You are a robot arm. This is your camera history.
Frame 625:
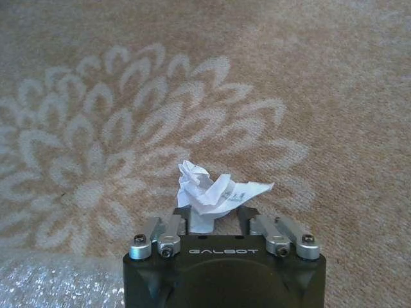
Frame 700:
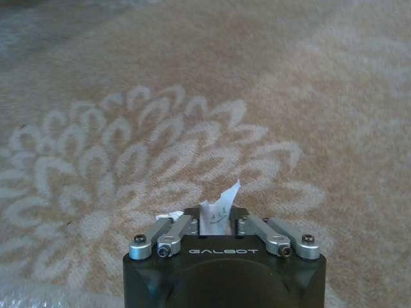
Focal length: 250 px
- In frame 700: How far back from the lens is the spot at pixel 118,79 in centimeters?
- The spot at pixel 118,79 sits 41 cm from the camera.
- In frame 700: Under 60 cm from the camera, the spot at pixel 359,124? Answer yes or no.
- Yes.
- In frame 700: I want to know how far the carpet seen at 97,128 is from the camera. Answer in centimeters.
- The camera depth at the carpet seen at 97,128 is 34 cm.
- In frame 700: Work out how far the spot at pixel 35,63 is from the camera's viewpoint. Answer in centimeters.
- The spot at pixel 35,63 appears at a camera distance of 47 cm.
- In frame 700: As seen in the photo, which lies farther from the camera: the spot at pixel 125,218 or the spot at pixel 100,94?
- Checking the spot at pixel 125,218 against the spot at pixel 100,94, the farther from the camera turns out to be the spot at pixel 100,94.
